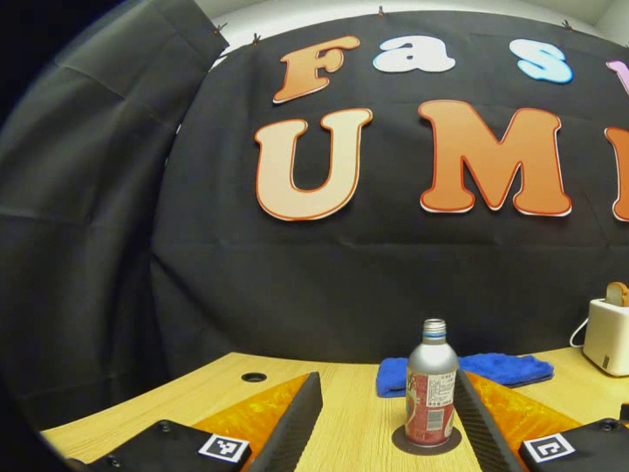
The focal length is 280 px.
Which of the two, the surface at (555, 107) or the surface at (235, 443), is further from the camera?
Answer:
The surface at (555, 107)
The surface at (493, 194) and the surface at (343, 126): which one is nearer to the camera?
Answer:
The surface at (493, 194)
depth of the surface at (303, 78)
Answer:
0.739 m
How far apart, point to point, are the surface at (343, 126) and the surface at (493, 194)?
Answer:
0.392 m
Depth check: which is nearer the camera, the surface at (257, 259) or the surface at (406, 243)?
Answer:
The surface at (406, 243)
